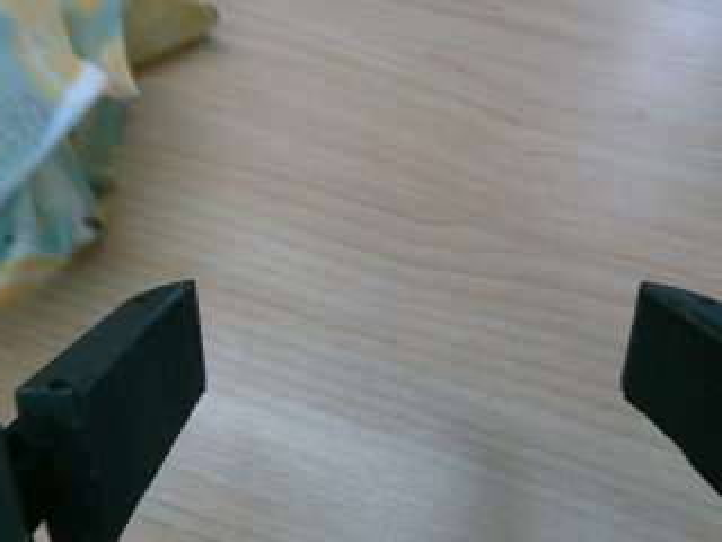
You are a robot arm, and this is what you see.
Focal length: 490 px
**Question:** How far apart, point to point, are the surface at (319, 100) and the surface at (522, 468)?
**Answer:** 15.6 centimetres

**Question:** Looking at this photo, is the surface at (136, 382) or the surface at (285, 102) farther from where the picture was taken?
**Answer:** the surface at (285, 102)

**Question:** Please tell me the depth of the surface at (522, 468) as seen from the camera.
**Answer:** 12.8 centimetres

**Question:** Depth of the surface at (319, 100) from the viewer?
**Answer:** 20.4 centimetres

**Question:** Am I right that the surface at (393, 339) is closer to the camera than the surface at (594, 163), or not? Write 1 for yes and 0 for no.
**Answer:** 1

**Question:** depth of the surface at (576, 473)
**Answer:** 12.8 centimetres

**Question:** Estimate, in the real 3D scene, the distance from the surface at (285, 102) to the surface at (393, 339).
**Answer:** 11.3 centimetres

